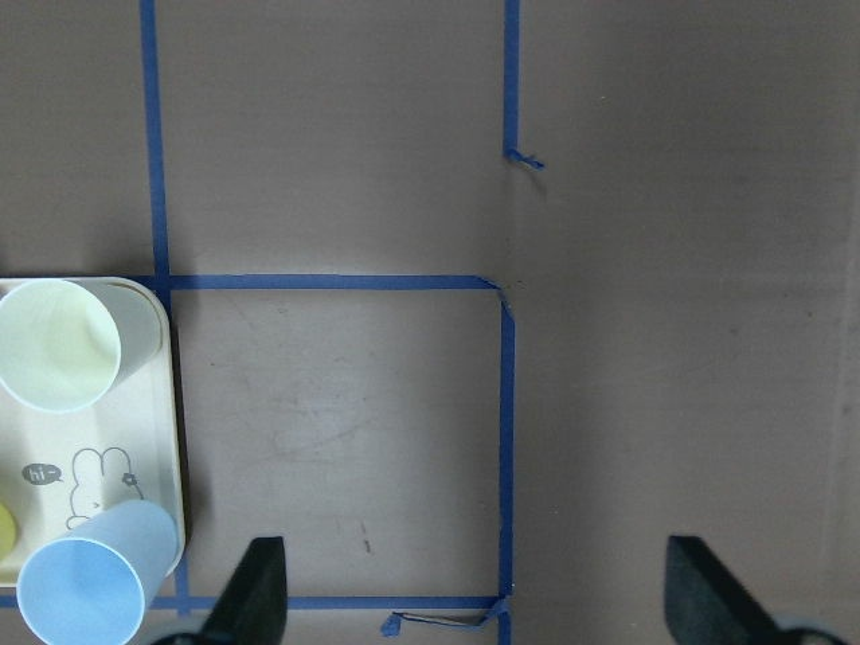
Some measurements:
With respect to the tray located at column 73, row 464, the fingertips show up on the right side of the frame.
Along the image's vertical axis, the tray located at column 73, row 464 is displaced from the cup in this direction: down.
Looking at the gripper, you'd find the cup off to the left in this shot.
